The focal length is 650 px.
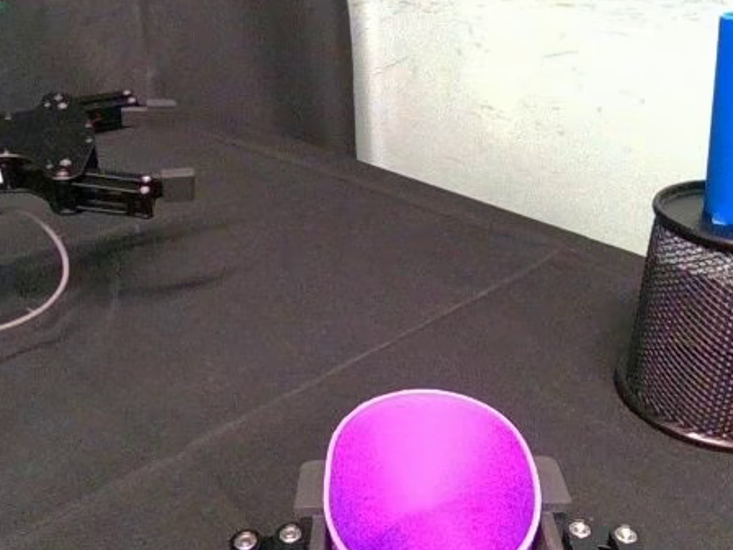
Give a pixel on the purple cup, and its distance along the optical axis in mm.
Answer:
[431,524], 175 mm

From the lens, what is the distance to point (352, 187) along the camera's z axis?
614 millimetres

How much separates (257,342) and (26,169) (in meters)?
0.158

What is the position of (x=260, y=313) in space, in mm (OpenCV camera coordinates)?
(-66, 24, 407)

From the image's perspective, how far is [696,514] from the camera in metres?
0.252

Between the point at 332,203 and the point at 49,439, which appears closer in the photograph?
the point at 49,439

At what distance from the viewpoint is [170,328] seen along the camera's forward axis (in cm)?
39.5

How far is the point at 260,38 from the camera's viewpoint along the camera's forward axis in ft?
2.953

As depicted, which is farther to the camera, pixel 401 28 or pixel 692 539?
pixel 401 28

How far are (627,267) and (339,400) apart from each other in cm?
23.9

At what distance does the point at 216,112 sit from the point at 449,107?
33.2cm

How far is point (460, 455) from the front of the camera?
16.7 centimetres

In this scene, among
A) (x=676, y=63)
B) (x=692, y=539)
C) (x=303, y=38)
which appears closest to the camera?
(x=692, y=539)

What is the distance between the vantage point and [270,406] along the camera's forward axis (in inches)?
12.76

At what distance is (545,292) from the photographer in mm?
422

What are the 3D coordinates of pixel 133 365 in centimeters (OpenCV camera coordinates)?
(-12.9, 5.1, 36.0)

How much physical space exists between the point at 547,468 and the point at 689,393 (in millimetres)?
165

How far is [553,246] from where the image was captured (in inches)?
18.94
